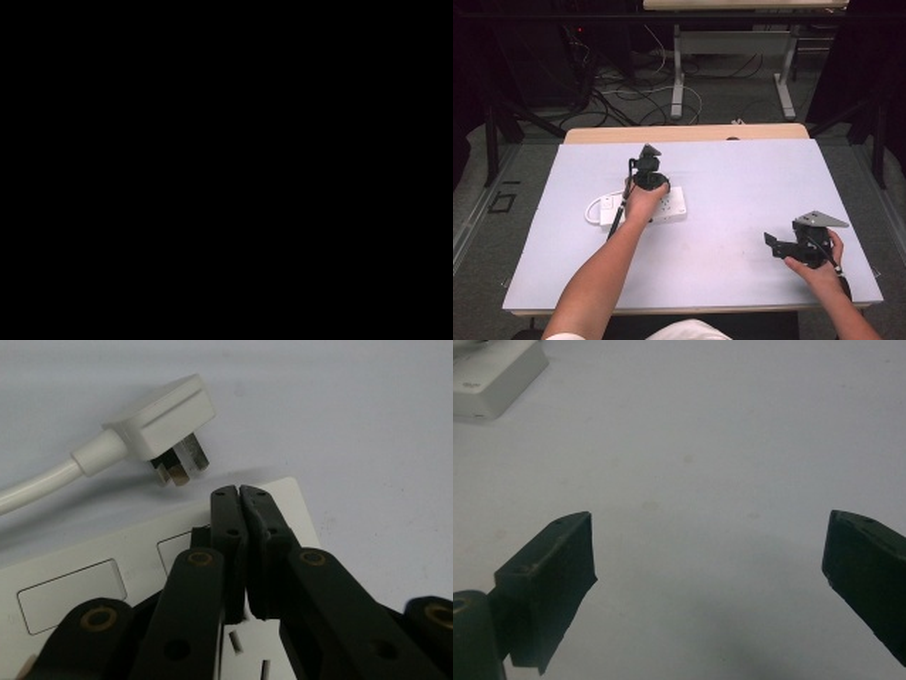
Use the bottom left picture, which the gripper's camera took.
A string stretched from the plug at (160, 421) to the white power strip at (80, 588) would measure 2.3 inches.
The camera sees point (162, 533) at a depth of 4.2 inches.
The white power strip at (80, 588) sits 3.7 inches from the camera.
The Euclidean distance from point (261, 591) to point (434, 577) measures 5.7 inches.
